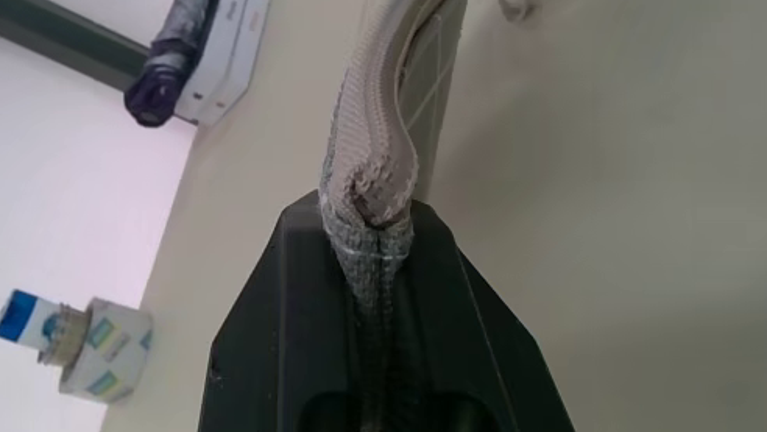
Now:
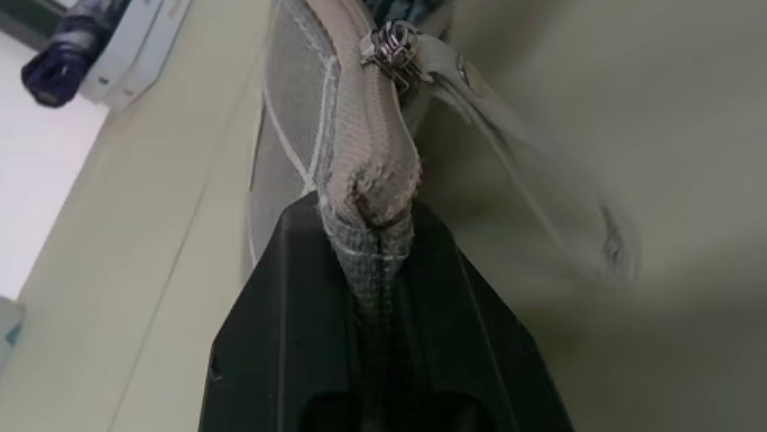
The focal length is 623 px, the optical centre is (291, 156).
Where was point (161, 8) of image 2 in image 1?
[242, 23]
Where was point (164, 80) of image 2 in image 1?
[256, 87]
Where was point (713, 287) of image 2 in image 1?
out of view
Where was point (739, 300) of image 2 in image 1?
out of view
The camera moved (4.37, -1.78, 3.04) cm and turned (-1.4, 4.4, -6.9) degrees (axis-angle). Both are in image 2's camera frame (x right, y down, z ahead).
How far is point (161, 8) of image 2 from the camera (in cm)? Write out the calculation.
Same point in image 1: (242, 23)
Lens distortion: small
Without the rotation = (242, 23) rotated by (1.4, -4.4, 6.9) degrees = (211, -2)
Shift in x = 211 - 161 = 50 px
Pixels from centre = 211 - 291 = -80 px
Depth = (focal length * move right - pixels from centre * move ahead) / shift = (623 * 4.37 - (-80) * 3.04) / 50 = (2722.51 - (-243.2)) / 50 = 2965.71 / 50 = 59.3 cm
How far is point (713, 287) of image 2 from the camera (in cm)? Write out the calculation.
Same point in image 1: out of view, so can't triangulate
Depth by eye ~ 10.0 cm
